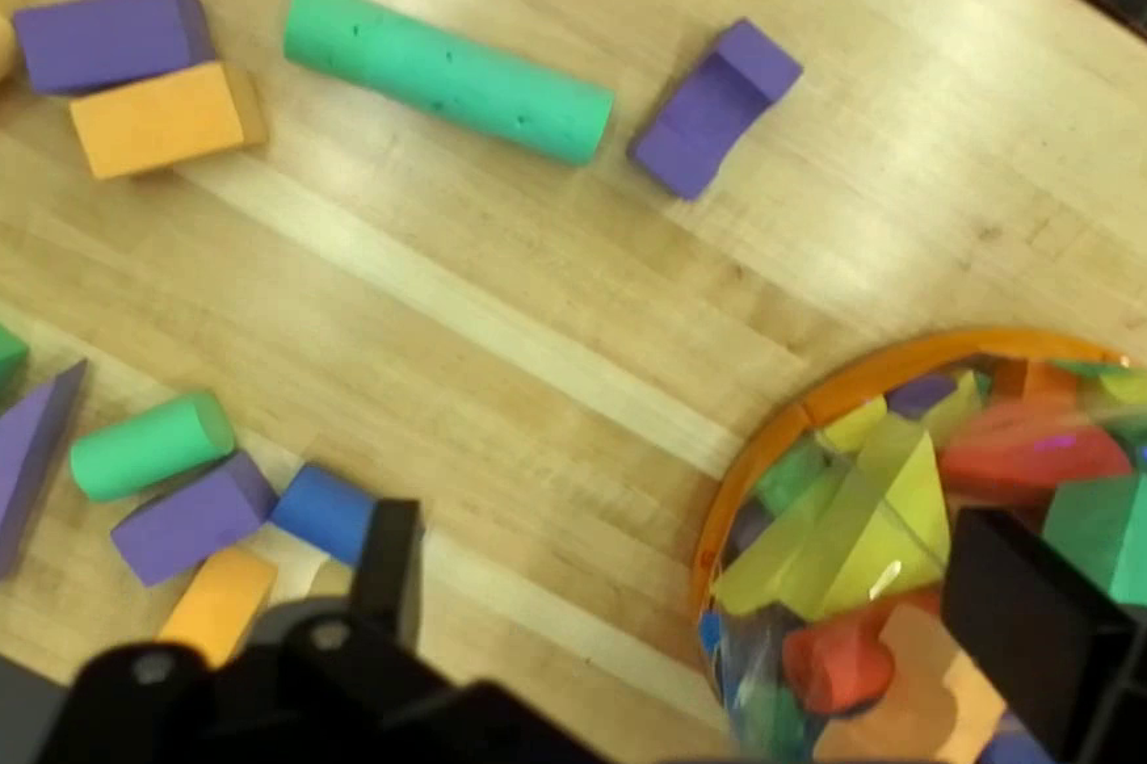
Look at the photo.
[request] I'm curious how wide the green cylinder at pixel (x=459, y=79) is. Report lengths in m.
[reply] 0.036 meters
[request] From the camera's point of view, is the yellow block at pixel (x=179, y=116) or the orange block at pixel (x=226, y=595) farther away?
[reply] the orange block
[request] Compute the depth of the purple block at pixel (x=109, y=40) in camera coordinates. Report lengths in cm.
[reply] 44.6 centimeters
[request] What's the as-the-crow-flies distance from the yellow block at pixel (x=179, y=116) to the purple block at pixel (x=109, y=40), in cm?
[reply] 4.5 centimeters
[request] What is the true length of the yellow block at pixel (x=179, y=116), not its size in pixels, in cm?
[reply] 8.5 centimeters
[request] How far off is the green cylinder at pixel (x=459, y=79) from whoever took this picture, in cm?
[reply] 45.0 centimeters
